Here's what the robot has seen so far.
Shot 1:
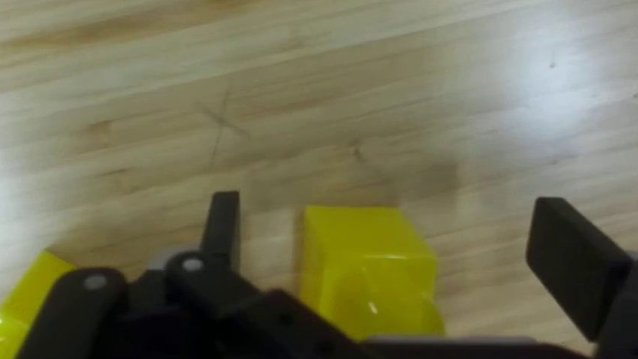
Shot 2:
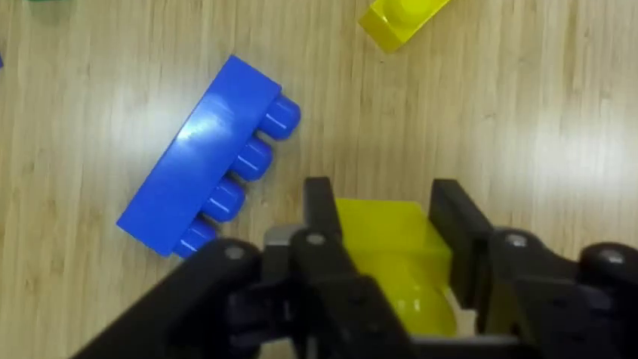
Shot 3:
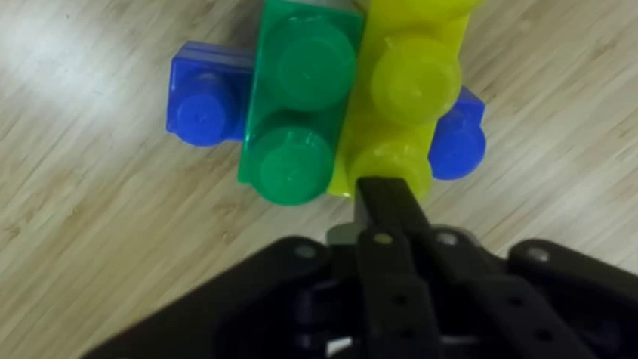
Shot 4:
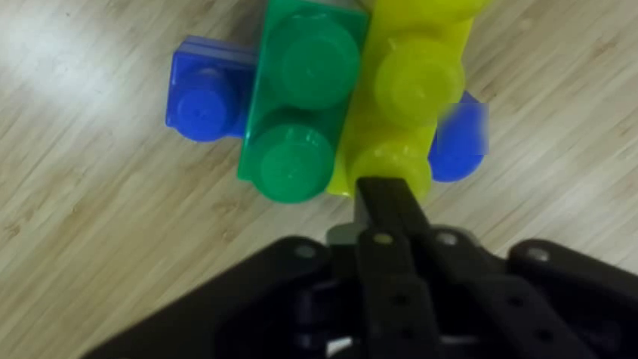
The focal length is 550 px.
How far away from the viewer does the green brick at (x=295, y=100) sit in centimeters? 16.9 cm
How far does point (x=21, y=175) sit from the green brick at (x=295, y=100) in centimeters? 21.0 cm
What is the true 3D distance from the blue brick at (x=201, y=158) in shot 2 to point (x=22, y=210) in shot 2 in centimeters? 12.8 cm
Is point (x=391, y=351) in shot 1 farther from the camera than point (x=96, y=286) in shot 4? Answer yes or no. no
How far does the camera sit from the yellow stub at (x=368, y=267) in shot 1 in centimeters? 14.8 cm
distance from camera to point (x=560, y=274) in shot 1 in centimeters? 15.0 cm
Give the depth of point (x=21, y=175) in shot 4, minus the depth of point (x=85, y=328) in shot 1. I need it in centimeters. 20.8 cm
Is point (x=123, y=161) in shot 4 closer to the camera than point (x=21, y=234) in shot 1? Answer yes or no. no
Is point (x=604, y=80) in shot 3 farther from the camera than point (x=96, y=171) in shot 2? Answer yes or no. no
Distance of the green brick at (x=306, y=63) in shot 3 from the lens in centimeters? 16.2 cm
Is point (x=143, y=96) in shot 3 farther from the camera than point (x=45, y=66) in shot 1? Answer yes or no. yes
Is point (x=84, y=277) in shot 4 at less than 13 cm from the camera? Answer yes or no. no
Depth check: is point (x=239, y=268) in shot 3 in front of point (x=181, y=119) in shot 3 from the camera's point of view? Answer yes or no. yes
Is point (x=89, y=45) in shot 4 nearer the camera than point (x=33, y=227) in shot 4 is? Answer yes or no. yes
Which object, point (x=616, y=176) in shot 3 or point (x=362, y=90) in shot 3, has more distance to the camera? point (x=616, y=176) in shot 3
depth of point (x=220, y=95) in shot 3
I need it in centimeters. 18.6 cm
